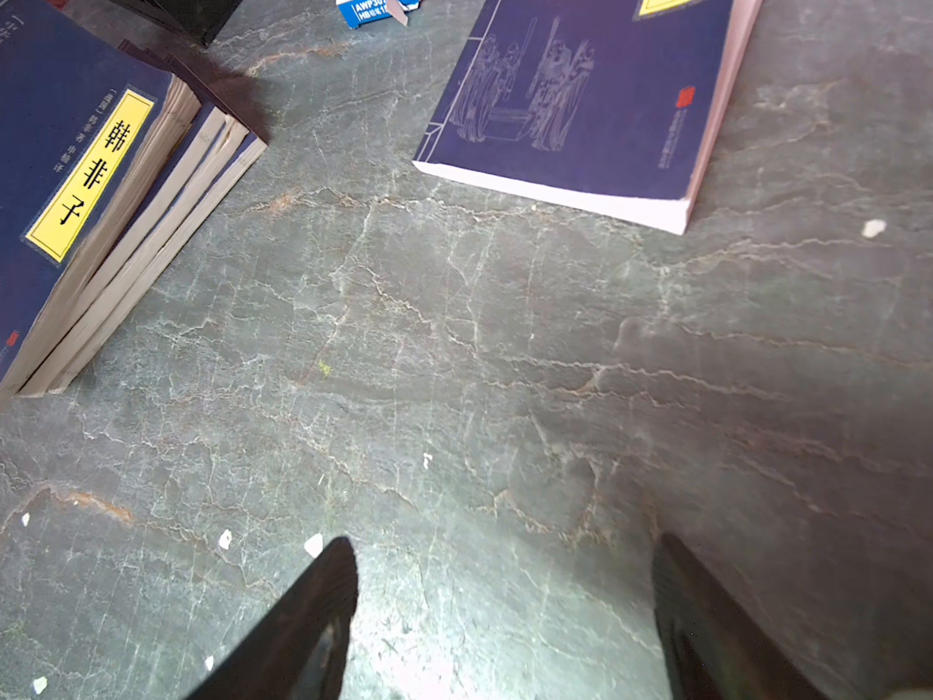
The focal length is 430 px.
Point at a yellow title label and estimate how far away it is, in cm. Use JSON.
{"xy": [55, 232], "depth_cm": 22.8}
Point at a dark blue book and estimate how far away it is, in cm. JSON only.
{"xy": [583, 103], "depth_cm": 18.8}
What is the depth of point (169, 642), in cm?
19.2
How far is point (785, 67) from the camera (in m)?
0.178
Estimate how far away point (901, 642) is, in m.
0.121
